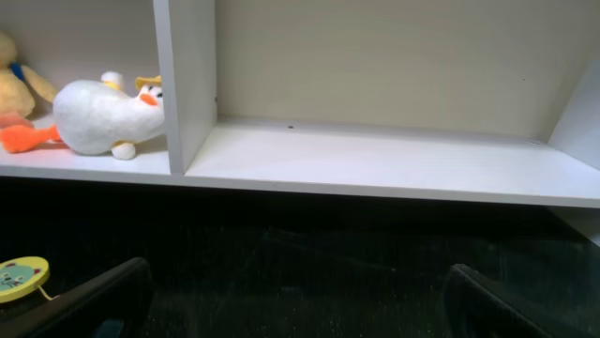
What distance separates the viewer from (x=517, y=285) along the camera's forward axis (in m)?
0.358

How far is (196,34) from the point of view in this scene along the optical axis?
1.145ft

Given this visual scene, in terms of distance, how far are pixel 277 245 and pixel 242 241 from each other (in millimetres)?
44

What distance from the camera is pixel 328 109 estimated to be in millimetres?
509

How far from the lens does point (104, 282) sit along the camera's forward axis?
0.078 m

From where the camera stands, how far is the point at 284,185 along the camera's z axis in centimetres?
33.3

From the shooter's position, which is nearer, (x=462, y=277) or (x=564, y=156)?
(x=462, y=277)

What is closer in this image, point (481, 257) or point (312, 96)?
point (481, 257)

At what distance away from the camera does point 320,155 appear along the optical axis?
0.399m

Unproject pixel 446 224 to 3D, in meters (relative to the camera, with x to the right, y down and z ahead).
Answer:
(0.220, 0.078, 0.454)

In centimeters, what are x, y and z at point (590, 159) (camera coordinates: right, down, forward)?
(43.9, -1.9, 45.9)

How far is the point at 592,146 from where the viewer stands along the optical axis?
458 mm

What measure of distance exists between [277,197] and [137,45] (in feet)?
0.984

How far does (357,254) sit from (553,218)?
35.8cm

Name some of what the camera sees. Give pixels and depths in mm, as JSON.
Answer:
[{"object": "small yellow rattle drum", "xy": [20, 278], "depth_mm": 296}, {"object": "white plush duck", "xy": [104, 118], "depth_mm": 313}]

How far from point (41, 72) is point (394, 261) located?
1.841ft

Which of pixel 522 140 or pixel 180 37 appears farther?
pixel 522 140

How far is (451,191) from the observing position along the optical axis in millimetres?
345
